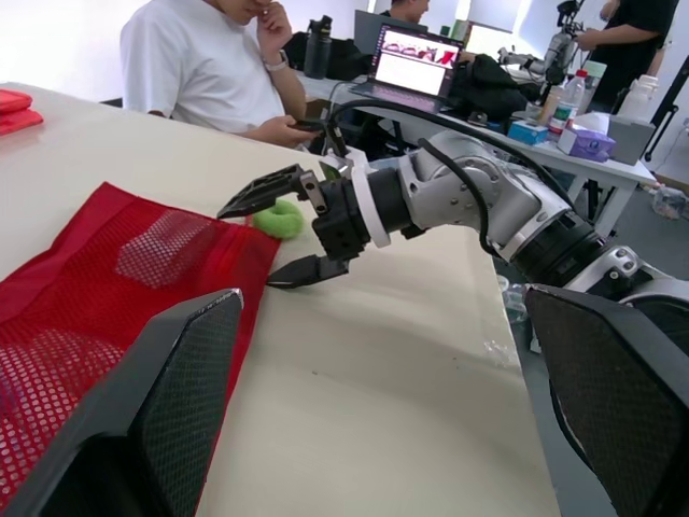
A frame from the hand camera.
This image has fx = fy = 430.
- Please estimate how far the laptop at pixel column 415, row 59 lies from the pale counter at pixel column 377, row 377. Measure in millimetres.
= 1482
- delta depth the spot at column 172, row 97 vs the pale counter at pixel column 377, row 377? Measure in millimetres.
= 586
- how far is the spot at column 195, row 115 from the person at pixel column 211, row 66 in real life
Measure in millimetres.
= 119
- Where along the depth axis is the laptop at pixel column 415, row 59, counting from the camera? Measure in millimetres.
= 1523
